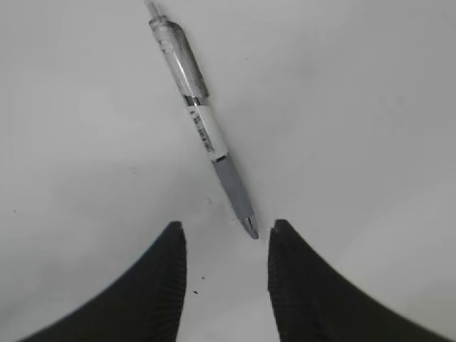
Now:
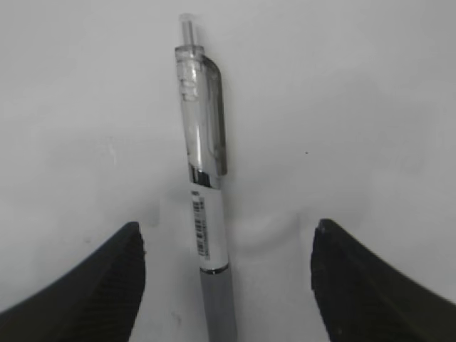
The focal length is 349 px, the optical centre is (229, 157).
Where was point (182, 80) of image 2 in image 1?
[160, 41]
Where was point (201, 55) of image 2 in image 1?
[167, 21]
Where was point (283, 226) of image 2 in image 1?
[257, 118]
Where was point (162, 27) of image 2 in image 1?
[136, 12]
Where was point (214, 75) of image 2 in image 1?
[179, 32]
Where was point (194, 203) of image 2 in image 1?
[193, 119]
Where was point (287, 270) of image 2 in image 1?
[269, 146]
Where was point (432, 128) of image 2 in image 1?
[332, 20]
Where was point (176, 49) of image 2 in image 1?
[149, 22]
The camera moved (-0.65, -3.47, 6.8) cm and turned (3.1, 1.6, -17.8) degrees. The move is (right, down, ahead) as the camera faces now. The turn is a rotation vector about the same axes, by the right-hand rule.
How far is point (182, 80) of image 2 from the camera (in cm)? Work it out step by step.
Match in image 1: (160, 41)
Lens distortion: small
Without the rotation = (160, 41) rotated by (-3.1, -1.6, 17.8) degrees = (187, 44)
Disparity in y = 44 − 80 = -36 px
Pixels from centre = 44 − 157 = -113 px
Depth = (focal length × move down − pixels from centre × move ahead) / disparity = (349 × (-3.47) − (-113) × 6.8) / (-36) = (-1211.03 − (-768.4)) / (-36) = -442.63 / (-36) = 12.3 cm
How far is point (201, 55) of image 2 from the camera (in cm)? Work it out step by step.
Match in image 1: (167, 21)
Lens distortion: small
Without the rotation = (167, 21) rotated by (-3.1, -1.6, 17.8) degrees = (199, 28)
Disparity in y = 28 − 55 = -27 px
Pixels from centre = 28 − 157 = -129 px
Depth = (focal length × move down − pixels from centre × move ahead) / disparity = (349 × (-3.47) − (-129) × 6.8) / (-27) = (-1211.03 − (-877.2)) / (-27) = -333.83 / (-27) = 12.4 cm
